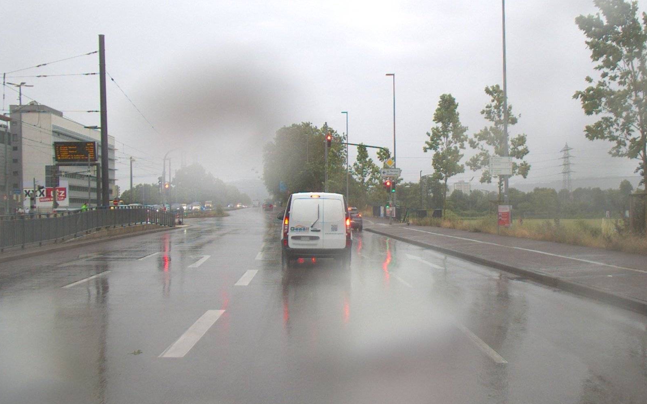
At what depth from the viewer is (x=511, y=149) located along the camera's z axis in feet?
108

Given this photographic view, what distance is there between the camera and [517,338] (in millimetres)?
7616

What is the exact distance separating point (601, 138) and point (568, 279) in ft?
29.9

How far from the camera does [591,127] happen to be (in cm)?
2012

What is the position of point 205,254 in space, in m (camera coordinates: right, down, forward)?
(-13.29, 5.74, 74.94)

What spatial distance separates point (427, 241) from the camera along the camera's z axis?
2620cm

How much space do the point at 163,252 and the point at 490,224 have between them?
21641mm

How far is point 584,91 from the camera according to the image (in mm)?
19129

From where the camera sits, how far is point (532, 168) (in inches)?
1295

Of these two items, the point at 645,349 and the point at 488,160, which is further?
the point at 488,160

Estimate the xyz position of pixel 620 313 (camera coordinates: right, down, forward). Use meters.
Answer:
(4.28, 1.54, 9.27)

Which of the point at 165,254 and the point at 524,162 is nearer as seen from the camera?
the point at 524,162

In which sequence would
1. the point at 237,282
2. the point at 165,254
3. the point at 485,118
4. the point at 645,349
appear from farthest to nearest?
the point at 165,254
the point at 485,118
the point at 237,282
the point at 645,349

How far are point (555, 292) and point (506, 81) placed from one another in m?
18.8

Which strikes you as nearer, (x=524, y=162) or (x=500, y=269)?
(x=500, y=269)

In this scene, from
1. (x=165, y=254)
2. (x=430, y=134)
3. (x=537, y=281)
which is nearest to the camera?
(x=537, y=281)

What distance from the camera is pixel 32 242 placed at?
20167mm

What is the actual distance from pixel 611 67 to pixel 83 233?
1994 centimetres

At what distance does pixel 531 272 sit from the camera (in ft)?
47.0

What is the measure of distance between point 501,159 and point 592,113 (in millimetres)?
8296

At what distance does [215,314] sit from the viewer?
30.3 ft

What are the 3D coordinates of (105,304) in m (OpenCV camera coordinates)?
(-3.29, 1.48, 10.04)

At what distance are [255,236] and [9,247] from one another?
772cm
